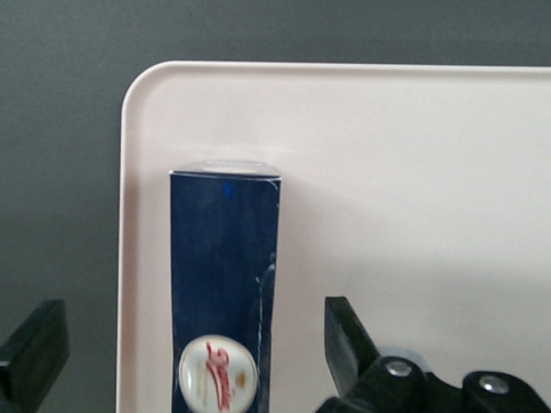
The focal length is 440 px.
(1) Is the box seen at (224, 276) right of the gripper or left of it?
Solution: right
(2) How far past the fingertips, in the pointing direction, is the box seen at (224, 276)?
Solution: 0.042 metres
